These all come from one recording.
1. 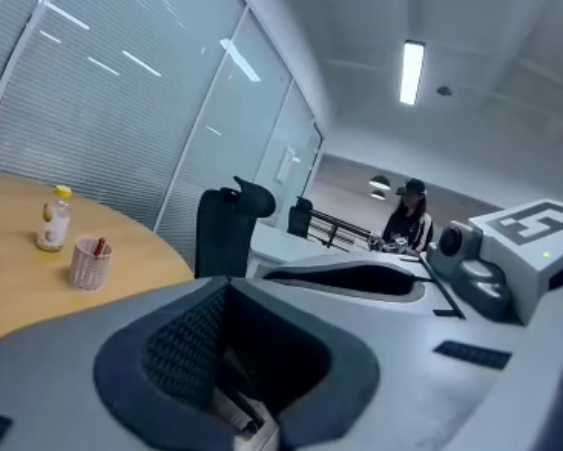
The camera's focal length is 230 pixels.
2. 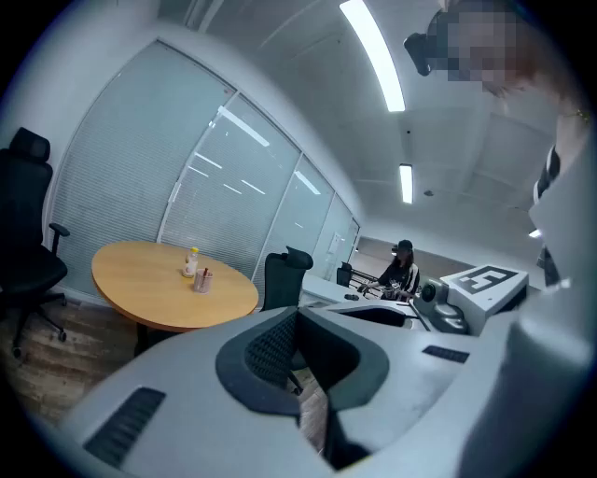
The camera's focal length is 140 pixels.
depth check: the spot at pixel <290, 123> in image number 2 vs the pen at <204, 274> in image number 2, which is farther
The spot at pixel <290, 123> in image number 2
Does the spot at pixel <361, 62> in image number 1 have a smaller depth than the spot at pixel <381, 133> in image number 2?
No
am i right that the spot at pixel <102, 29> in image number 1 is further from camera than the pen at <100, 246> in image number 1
Yes
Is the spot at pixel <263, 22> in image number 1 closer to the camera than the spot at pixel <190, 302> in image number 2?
No
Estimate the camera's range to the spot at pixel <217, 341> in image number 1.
10.1 centimeters
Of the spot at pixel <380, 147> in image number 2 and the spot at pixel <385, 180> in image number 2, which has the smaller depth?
The spot at pixel <380, 147> in image number 2
